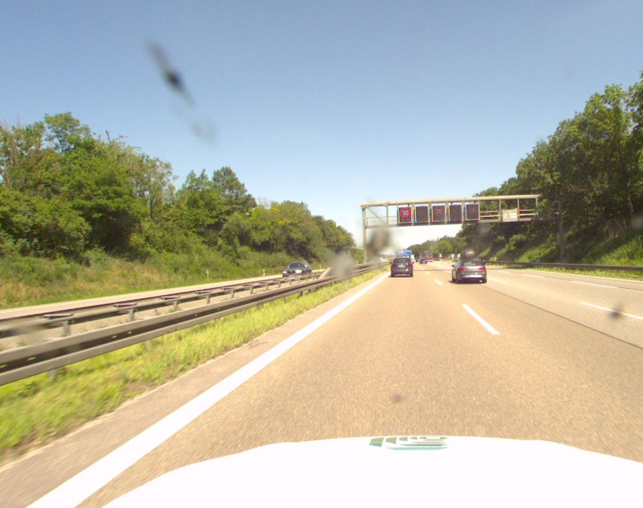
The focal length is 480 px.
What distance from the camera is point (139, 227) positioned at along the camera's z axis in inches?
2181

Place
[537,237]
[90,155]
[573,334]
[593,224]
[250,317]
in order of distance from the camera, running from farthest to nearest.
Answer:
[537,237]
[90,155]
[593,224]
[250,317]
[573,334]

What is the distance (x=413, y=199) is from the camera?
177 feet

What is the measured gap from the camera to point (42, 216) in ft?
140

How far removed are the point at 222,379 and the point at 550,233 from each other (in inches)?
2720

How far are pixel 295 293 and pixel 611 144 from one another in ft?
133

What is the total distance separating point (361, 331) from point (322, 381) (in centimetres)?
419

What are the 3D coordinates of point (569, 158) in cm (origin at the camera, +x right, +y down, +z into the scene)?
(2556, -974, 4564)

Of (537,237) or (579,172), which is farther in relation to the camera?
(537,237)

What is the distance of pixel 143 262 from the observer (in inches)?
2202

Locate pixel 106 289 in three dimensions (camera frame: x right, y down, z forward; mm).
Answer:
(-17159, 2898, 43180)

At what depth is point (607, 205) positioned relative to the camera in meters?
49.2

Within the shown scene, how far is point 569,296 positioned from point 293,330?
10466mm

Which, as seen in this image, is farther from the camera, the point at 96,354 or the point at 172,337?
the point at 172,337

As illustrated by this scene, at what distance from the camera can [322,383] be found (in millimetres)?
5942

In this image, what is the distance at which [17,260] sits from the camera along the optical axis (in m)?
39.7

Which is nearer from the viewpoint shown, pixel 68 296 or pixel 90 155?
pixel 68 296

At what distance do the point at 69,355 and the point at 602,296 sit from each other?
15532mm

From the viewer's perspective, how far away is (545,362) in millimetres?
6346

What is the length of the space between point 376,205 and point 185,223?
34.7m

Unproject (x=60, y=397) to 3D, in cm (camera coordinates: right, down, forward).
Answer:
(-250, 140, 524)

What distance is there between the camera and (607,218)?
48673mm

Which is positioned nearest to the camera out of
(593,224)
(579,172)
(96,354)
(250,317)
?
(96,354)
